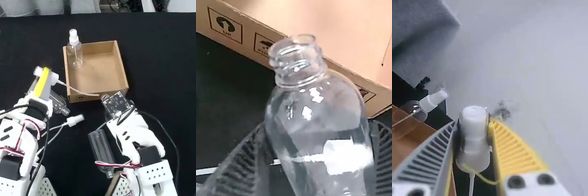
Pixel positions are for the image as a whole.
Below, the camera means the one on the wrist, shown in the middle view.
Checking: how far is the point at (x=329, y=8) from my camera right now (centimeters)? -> 23 centimeters
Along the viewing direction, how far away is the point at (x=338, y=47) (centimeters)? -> 22 centimeters
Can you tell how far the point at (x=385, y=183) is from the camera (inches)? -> 4 inches
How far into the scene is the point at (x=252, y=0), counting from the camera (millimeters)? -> 222 millimeters
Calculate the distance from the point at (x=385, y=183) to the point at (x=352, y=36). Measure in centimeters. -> 16 centimeters
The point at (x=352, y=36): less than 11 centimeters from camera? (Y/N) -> N
